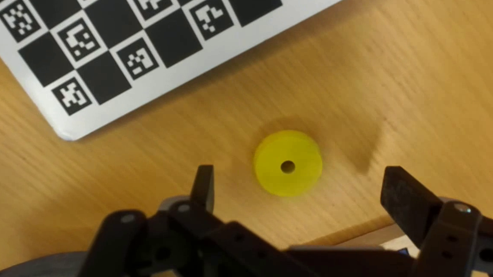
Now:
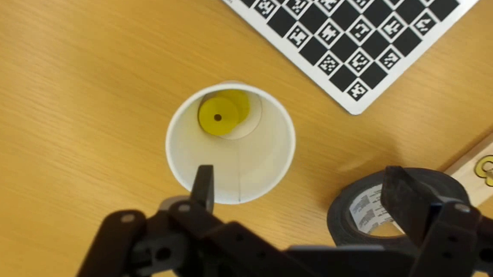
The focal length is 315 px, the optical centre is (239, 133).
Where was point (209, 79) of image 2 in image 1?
out of view
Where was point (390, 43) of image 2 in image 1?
[143, 28]
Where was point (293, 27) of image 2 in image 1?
out of view
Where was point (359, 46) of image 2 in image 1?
[83, 10]
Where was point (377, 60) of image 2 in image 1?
[114, 51]
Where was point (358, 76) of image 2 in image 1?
[75, 68]
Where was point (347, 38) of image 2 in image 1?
out of view
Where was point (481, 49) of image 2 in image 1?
[308, 110]
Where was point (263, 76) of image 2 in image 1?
out of view
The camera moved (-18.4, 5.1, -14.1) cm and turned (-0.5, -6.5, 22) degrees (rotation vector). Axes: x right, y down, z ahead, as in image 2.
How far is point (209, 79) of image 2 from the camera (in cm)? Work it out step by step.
Same point in image 1: out of view, so can't triangulate
Depth ~ 30.7 cm
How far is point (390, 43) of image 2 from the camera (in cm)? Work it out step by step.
Same point in image 1: (143, 28)
Lens distortion: small
With the camera's turn undone = (143, 28) rotated by (0.5, 6.5, -22) degrees = (148, 64)
Disparity in x = 148 - 390 = -242 px
Pixels from centre = 148 - 239 = -91 px
Depth = (focal length * move right - pixels from centre * move ahead) / disparity = (315 * (-18.4) - (-91) * (-14.1)) / (-242) = (-5796 - 1283.1) / (-242) = -7079.1 / (-242) = 29.3 cm
